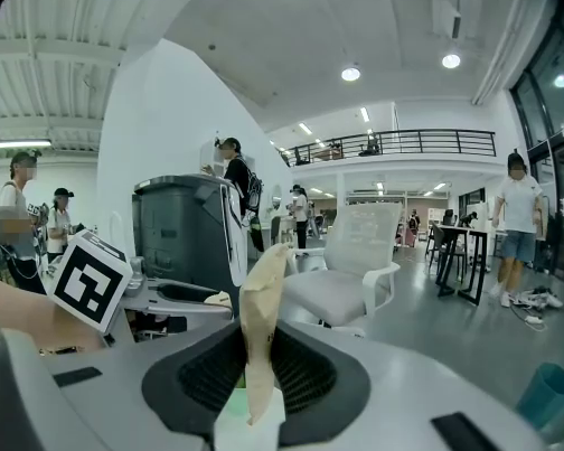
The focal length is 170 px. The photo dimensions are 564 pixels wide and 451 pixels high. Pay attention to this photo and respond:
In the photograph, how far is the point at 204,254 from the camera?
93.7cm

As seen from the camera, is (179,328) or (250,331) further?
(179,328)

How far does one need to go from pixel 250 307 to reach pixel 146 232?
1.200m

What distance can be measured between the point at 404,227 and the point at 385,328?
4.806m

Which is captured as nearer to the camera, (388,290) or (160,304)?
(160,304)

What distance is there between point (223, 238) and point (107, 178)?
0.912 metres

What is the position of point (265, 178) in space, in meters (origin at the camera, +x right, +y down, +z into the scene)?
(-0.315, -0.953, 3.359)

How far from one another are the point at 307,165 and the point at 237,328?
20.140 ft

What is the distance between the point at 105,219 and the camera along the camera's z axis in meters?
0.762

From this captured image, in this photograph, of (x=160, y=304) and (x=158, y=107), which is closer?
(x=160, y=304)

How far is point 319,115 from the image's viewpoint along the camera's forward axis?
18.903 ft

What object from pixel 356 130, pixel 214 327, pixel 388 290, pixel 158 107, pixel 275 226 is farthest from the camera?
pixel 356 130

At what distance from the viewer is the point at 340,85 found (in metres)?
4.494

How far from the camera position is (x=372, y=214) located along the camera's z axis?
3.148ft

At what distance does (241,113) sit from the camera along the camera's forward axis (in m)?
2.855

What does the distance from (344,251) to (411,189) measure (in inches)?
240.90

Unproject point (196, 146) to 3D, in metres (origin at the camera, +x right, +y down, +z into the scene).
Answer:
(-1.187, -1.157, 2.110)

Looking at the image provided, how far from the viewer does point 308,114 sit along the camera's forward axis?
18.969ft

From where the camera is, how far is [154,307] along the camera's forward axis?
12.3 centimetres

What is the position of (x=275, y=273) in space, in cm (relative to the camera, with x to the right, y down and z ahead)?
(-0.3, 2.6, 9.0)

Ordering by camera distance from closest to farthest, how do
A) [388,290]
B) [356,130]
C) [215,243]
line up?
[388,290]
[215,243]
[356,130]

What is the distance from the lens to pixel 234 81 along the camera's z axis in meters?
4.320

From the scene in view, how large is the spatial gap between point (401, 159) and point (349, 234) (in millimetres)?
4924
